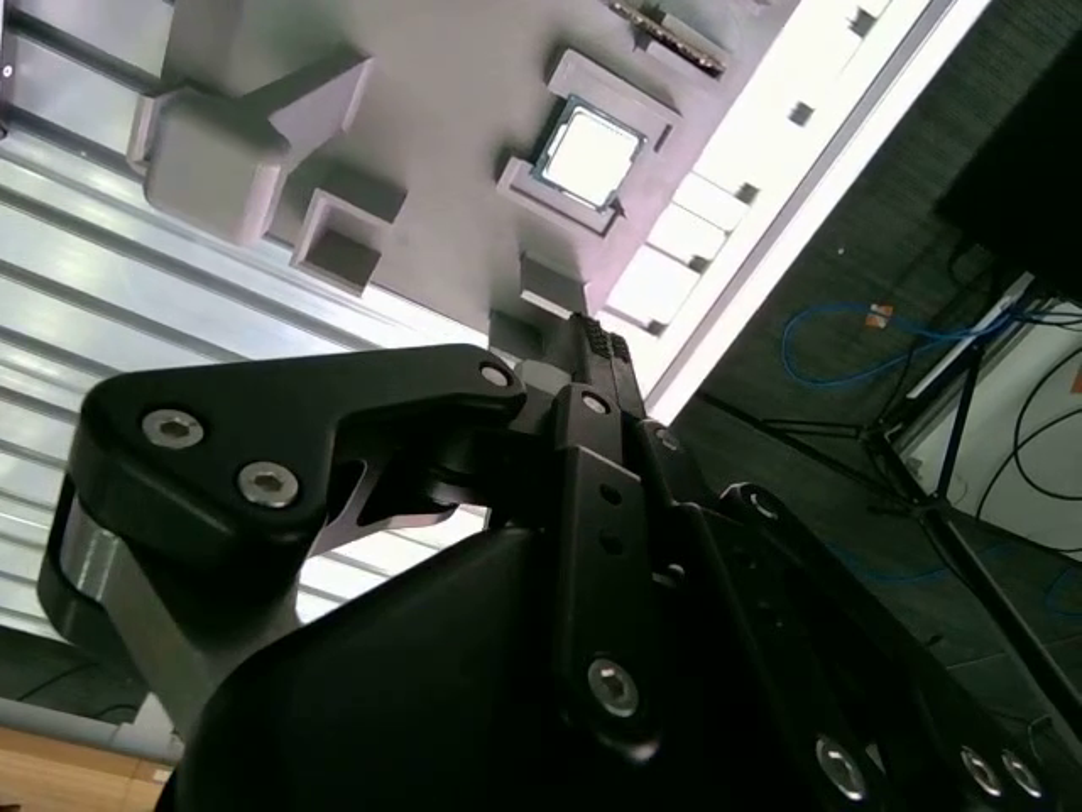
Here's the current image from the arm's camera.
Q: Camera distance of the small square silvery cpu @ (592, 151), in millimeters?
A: 283 mm.
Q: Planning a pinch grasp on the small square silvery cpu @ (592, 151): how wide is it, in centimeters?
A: 3.5 cm.
